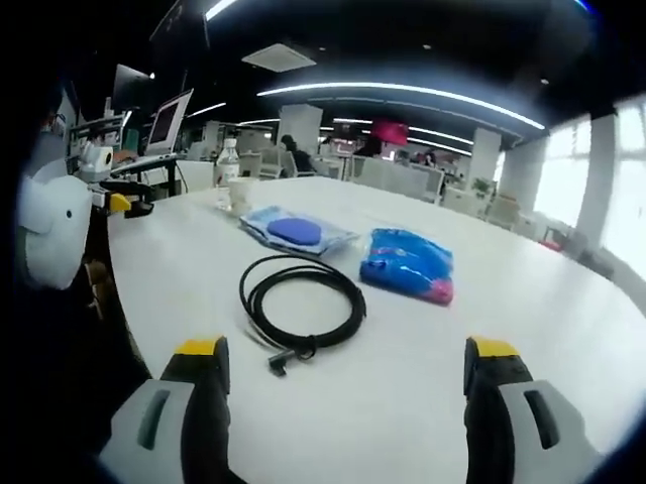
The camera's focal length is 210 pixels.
1. What's the depth of the point at (x=492, y=334) in this frame?
214 millimeters
2. What's the depth of the point at (x=325, y=322) in this frame?
216 millimeters
3. What's the depth of the point at (x=488, y=352) in this frame?
73 millimeters
4. What's the depth of the point at (x=490, y=258) in this frame?
466 millimeters
5. What's the depth of the point at (x=477, y=228) in this frame?
773 millimeters
6. What's the depth of the point at (x=343, y=255) in this frame?
361 millimeters
